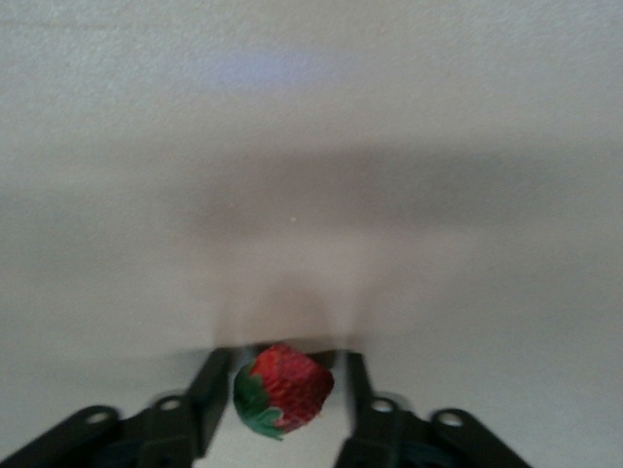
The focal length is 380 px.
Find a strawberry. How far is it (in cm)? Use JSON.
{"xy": [282, 389], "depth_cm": 13.6}
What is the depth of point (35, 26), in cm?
11.4
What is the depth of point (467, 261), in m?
0.145
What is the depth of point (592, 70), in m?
0.126
